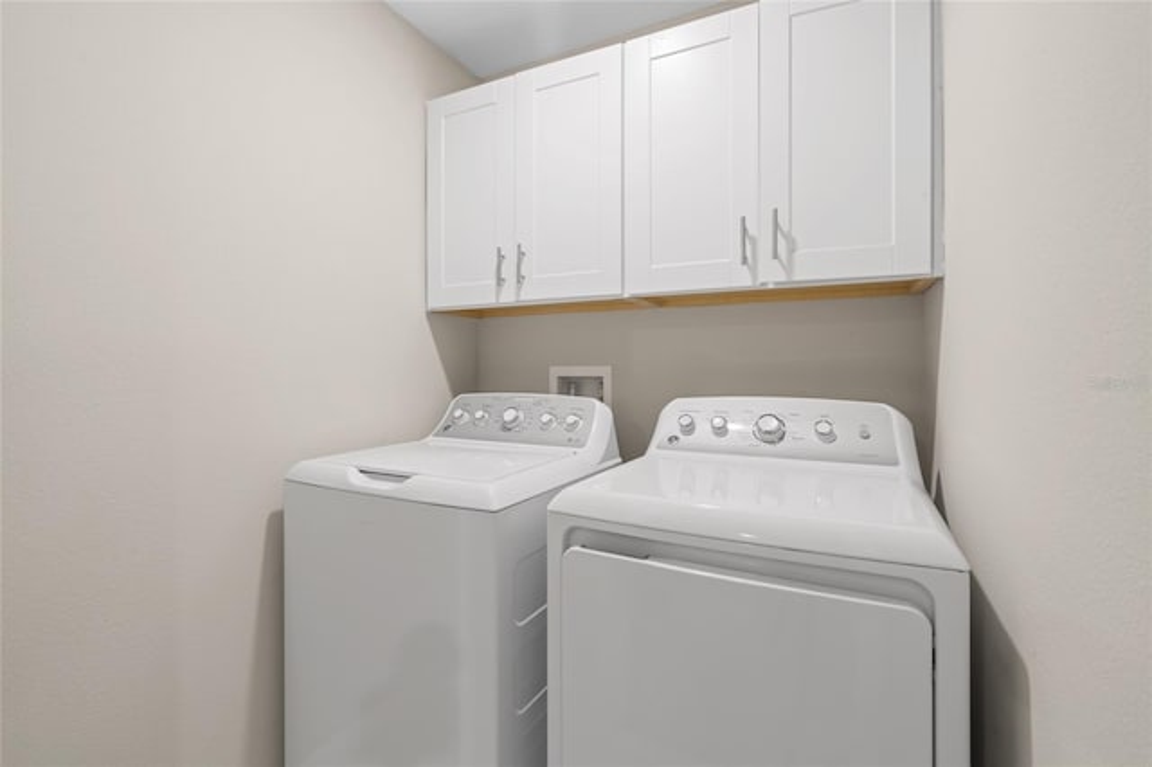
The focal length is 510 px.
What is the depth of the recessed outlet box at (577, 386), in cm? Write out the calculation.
Edge pixels: (548, 385), (612, 385)
Real size ~ 25.4 cm
Apparent size = 612 - 548 = 64 px
Distance from the camera = focal length * real size / apparent size = 510 * 25.4 / 64 = 202.4 cm
